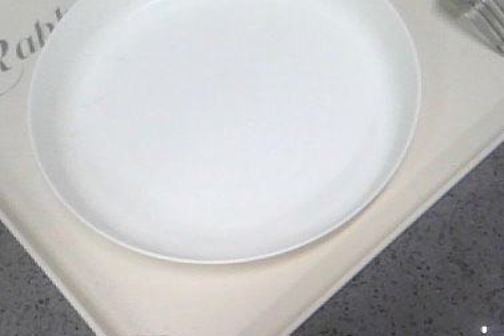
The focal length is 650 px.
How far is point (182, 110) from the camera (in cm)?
32.6
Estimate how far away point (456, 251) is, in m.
0.29
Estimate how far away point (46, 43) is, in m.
0.32
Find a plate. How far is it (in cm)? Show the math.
Position in the image: (223, 112)
Opposite edges: (28, 114), (416, 114)
Size in pixels = 416 - 28 = 388 px
Real size ≈ 18.1 cm
Distance from the camera = focal length · real size / size in pixels = 650 · 18.1 / 388 = 30.3 cm
